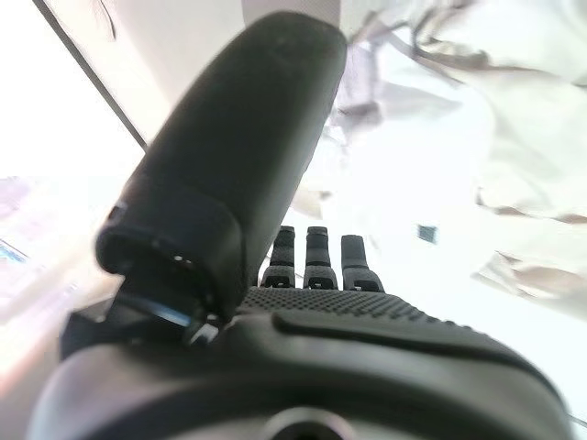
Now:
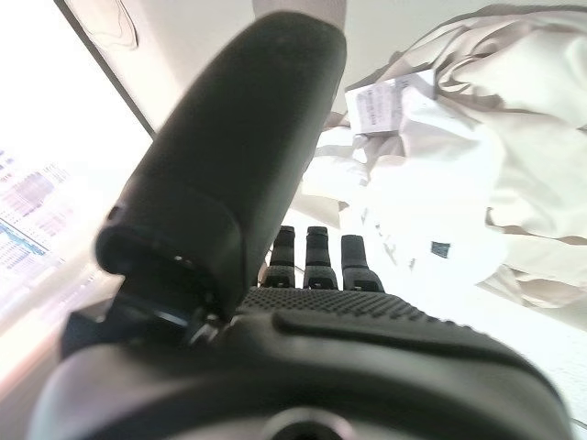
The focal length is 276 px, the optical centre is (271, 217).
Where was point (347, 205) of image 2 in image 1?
[328, 195]
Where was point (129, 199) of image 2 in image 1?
on the gripper
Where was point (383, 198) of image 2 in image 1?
[361, 176]
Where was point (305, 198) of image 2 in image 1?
hidden
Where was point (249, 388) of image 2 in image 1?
on the gripper
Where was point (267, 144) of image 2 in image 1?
on the gripper
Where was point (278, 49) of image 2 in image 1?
on the gripper
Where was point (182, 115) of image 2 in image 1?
on the gripper
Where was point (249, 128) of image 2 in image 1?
on the gripper
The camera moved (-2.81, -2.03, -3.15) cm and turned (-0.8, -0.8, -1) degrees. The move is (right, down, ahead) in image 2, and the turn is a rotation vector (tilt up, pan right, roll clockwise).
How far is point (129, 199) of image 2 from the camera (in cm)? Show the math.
In image 1: it moves with the camera, so can't triangulate
Depth ≈ 4.8 cm
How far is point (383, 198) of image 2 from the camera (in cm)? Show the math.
In image 1: (361, 176)
Lens distortion: small
Without the rotation = (361, 176) rotated by (0.8, 0.8, 1) degrees = (366, 173)
Parallax in y = 173 − 198 = -25 px
Pixels from centre = 173 − 217 = -44 px
Depth = (focal length × move down − pixels from centre × move ahead) / parallax = (276 × (-2.03) − (-44) × (-3.15)) / (-25) = (-560.28 − 138.6) / (-25) = -698.88 / (-25) = 28.0 cm
